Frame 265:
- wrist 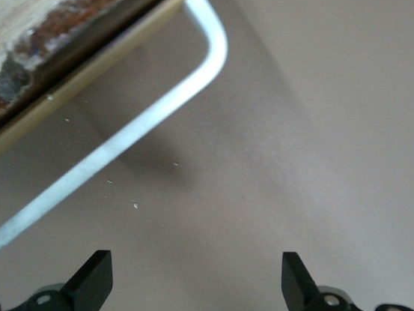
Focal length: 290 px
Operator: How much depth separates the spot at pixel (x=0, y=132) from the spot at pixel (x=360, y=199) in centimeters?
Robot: 19.9
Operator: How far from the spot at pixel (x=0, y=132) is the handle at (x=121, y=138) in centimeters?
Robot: 4.3
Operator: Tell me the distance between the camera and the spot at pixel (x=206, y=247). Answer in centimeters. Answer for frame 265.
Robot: 29.0
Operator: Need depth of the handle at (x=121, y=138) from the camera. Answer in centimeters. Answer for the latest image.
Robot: 12.0
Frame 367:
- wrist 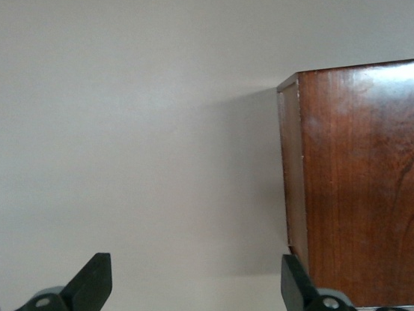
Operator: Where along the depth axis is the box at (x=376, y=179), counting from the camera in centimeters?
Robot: 38.1
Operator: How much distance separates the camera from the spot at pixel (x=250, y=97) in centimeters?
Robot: 58.8
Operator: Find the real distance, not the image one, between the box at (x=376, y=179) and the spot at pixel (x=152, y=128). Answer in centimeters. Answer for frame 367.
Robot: 42.8
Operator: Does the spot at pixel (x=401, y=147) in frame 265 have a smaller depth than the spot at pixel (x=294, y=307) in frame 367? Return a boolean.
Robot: False
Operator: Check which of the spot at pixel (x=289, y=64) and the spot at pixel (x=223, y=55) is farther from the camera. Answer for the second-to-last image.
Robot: spot at pixel (x=289, y=64)
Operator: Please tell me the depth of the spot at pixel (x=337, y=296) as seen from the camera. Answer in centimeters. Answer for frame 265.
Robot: 10.4
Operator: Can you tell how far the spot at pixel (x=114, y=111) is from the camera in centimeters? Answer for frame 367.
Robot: 62.3
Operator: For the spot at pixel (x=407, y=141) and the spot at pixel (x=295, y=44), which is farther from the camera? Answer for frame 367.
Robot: spot at pixel (x=295, y=44)
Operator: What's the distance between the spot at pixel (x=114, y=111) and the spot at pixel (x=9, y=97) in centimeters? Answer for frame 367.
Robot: 23.9
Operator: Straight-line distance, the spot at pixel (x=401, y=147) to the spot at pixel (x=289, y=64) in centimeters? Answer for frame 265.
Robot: 15.6
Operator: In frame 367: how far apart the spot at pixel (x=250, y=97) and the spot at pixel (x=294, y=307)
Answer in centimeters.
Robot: 49.7
